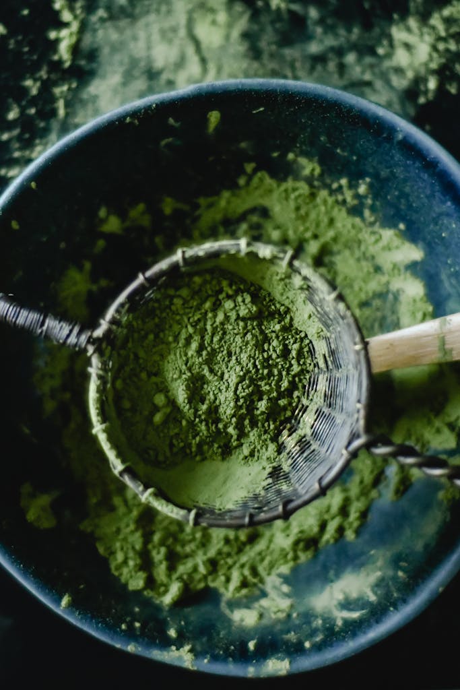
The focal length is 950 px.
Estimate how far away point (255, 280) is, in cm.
24.4
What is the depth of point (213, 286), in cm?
24.3
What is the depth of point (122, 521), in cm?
24.9
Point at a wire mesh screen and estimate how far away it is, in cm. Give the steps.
Location: (307, 419)
Endpoints: (89, 400), (367, 396)
Size in pixels = sqrt((367 - 89)^2 + (400 - 396)^2) = 278 px
Physical size: about 6.8 cm
Distance = focal length * physical size / size in pixels = 950 * 6.8 / 278 = 23.2 cm
